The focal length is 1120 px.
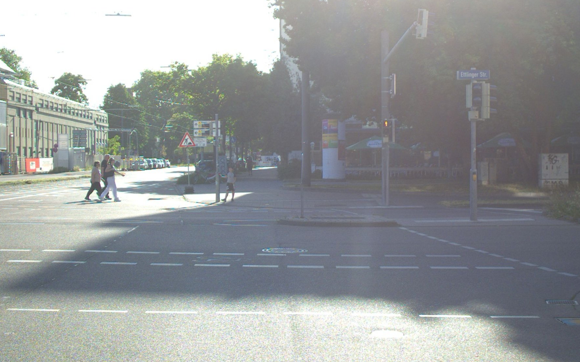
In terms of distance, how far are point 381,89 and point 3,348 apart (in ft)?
121

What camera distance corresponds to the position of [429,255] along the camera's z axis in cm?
1836

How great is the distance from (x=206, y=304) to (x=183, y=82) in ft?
221

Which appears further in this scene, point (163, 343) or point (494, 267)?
point (494, 267)

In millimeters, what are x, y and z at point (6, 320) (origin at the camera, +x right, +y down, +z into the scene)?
(-2709, 1331, 10695)

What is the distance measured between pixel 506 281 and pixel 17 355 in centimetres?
779

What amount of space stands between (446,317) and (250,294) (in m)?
2.68

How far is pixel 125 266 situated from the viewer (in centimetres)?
1605

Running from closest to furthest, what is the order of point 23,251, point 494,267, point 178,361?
point 178,361 → point 494,267 → point 23,251

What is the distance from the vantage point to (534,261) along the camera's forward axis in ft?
57.0

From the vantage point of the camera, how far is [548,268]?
16.5 metres

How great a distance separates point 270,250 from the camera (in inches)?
750

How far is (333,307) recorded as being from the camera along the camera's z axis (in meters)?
12.0

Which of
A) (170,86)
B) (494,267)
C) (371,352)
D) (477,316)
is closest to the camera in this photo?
(371,352)

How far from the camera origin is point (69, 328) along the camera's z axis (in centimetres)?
1038

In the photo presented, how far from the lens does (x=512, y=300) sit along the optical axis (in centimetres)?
1301

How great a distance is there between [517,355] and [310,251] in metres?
9.68

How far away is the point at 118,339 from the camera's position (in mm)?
9770

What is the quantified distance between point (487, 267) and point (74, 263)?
20.1ft

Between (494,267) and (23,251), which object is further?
(23,251)

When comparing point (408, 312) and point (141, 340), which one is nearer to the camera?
point (141, 340)

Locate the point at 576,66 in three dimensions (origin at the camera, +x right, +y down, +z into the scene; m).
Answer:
(11.64, -4.63, 45.39)

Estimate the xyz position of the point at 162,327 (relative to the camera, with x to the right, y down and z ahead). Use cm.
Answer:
(-120, 138, 1050)
